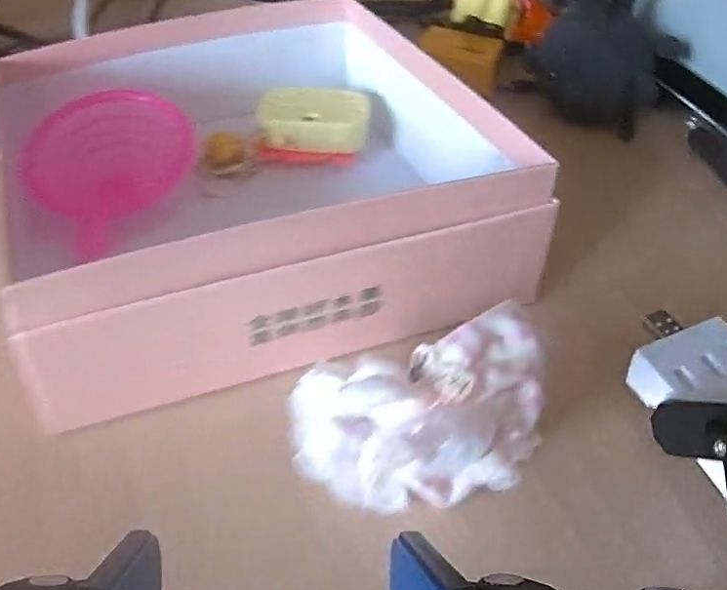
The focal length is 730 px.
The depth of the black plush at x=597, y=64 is 39.1 cm.
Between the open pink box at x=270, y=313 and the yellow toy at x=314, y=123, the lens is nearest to the open pink box.
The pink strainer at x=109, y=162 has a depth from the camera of 32.7 cm.
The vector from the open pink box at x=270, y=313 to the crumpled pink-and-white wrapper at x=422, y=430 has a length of 7.1 cm.
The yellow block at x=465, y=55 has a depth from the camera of 43.5 cm.
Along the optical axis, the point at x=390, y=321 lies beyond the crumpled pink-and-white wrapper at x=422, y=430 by 7.0 cm.
